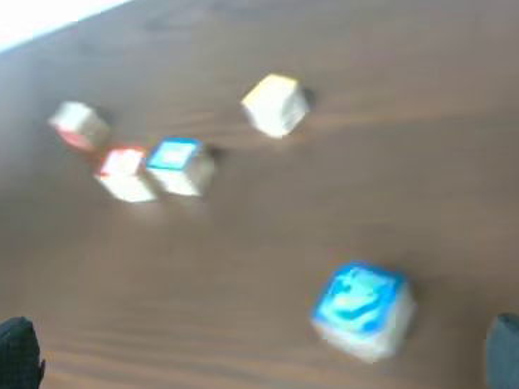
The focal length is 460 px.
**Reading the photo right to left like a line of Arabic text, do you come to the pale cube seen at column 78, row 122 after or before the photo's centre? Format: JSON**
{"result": "after"}

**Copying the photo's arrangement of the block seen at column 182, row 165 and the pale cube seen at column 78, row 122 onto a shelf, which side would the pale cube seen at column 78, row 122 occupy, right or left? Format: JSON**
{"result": "left"}

